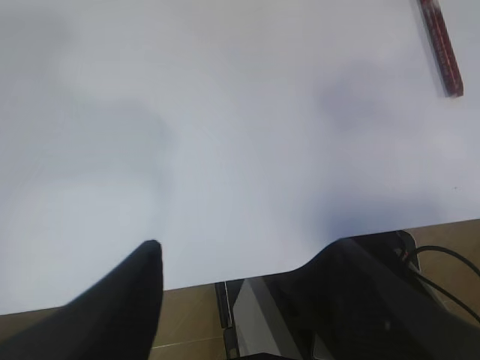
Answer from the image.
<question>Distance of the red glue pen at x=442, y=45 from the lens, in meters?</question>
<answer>Approx. 0.360 m.</answer>
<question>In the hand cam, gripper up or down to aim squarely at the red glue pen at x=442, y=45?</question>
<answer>Up.</answer>
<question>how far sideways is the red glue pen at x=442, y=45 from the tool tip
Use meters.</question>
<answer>Right by 0.192 m.</answer>
